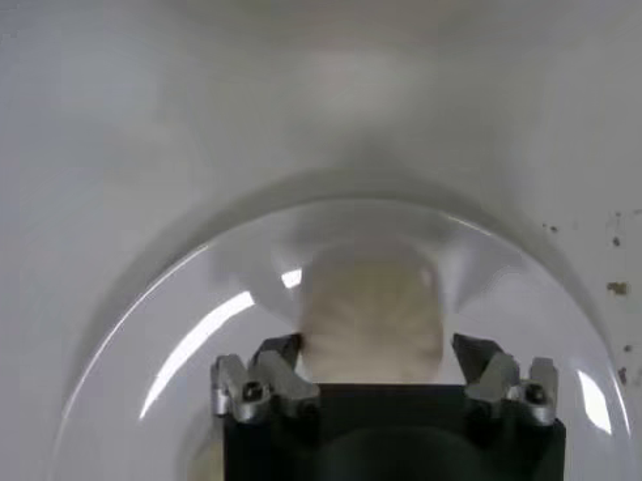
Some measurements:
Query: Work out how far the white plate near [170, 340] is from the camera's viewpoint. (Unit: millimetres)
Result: 235 millimetres.
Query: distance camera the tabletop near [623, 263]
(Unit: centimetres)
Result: Its depth is about 25.4 centimetres.
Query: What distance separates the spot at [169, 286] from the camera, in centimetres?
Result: That's 23.8 centimetres.
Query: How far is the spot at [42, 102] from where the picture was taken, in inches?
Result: Maybe 9.6 inches.
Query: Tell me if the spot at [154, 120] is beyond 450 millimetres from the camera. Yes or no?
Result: no
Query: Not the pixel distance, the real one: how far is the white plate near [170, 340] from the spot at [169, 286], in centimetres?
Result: Roughly 2.8 centimetres.
